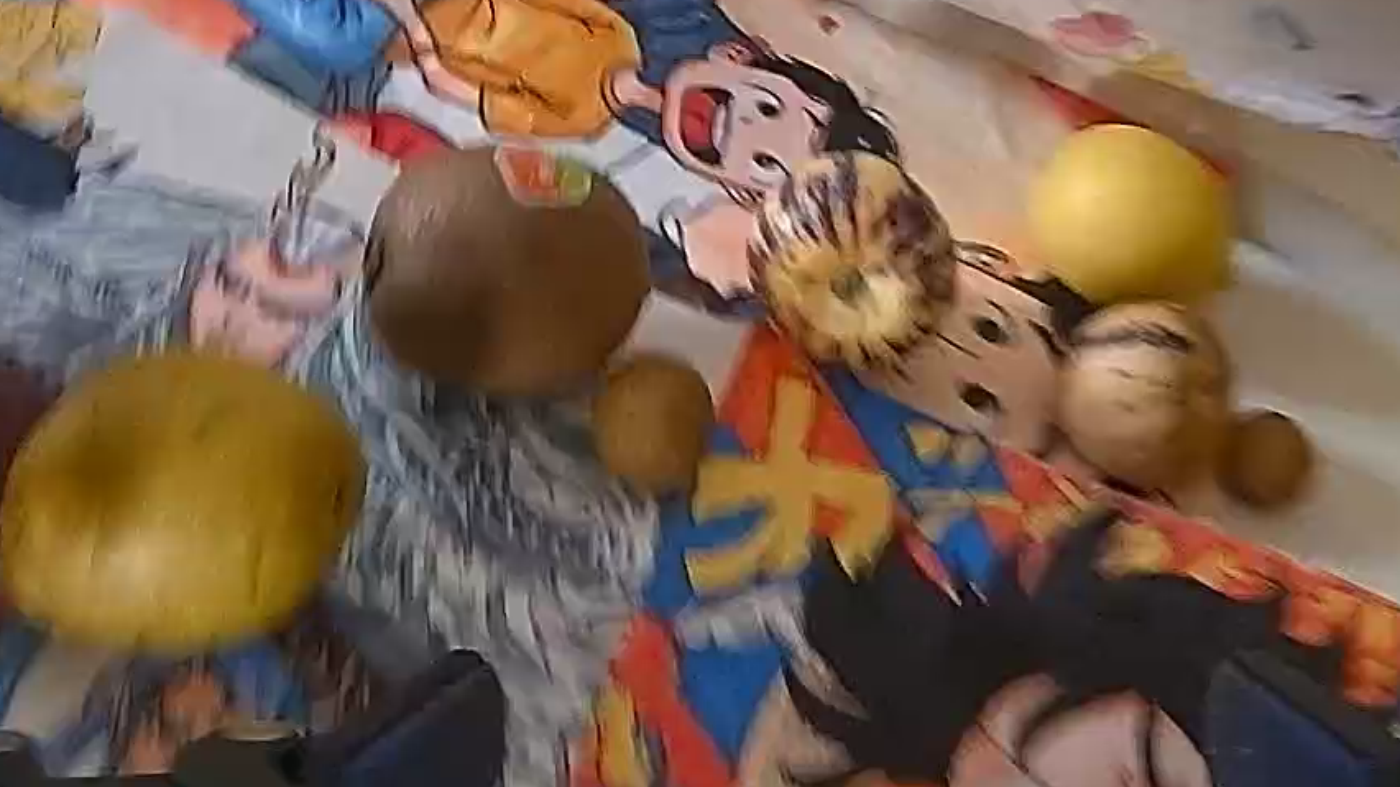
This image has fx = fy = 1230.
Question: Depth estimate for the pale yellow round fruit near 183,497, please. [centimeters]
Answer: Roughly 17.7cm

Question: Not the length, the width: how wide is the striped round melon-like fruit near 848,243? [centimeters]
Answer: Roughly 4.9cm

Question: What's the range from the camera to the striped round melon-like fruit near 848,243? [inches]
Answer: Roughly 11.4in

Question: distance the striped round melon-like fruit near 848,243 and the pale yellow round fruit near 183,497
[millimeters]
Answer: Roughly 162mm

